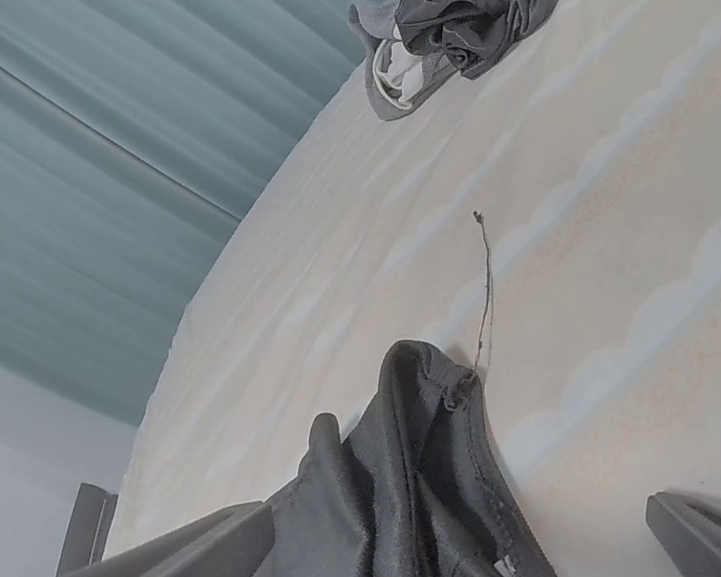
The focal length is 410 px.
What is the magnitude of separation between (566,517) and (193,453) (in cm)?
46.5

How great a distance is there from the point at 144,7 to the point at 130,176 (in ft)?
2.154

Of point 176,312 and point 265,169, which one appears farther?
point 176,312

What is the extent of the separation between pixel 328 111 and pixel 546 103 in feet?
3.180

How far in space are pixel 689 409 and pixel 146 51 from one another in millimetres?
1805

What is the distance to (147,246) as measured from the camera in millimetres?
1799

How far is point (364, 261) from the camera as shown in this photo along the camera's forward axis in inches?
11.54

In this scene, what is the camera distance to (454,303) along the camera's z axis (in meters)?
0.185

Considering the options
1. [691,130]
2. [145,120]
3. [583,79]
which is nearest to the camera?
[691,130]

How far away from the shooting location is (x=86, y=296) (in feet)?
6.260

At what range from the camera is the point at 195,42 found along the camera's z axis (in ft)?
4.464

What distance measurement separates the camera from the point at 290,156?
48.63 inches

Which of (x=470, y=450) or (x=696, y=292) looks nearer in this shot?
(x=696, y=292)

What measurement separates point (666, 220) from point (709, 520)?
94mm

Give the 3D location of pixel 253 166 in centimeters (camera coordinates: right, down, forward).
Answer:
(-44.0, -48.8, 164.4)

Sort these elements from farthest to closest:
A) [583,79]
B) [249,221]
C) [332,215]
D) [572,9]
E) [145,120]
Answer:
[145,120], [249,221], [332,215], [572,9], [583,79]

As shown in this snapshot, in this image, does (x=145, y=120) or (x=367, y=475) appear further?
(x=145, y=120)

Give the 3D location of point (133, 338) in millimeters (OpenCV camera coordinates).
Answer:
(-1205, 251, 2073)

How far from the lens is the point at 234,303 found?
677 mm

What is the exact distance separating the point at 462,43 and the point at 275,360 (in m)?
0.299

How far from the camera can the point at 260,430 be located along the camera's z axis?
0.306 meters

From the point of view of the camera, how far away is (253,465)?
0.287 meters

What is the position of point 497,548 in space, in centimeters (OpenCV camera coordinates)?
(3.8, 7.7, 10.4)
